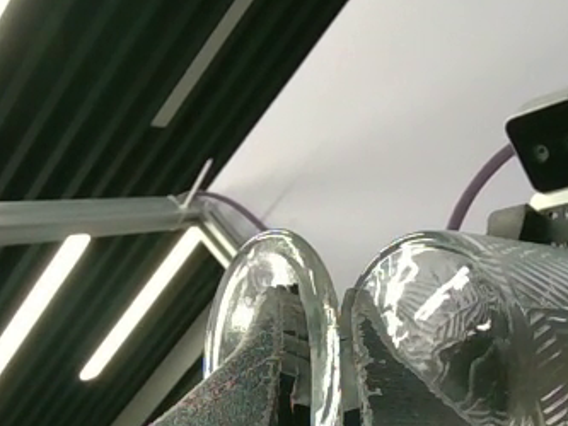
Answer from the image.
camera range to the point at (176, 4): 2.409 meters
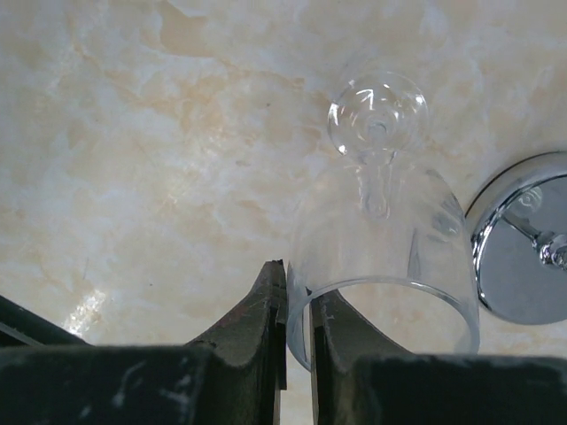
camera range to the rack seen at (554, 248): 0.279 meters
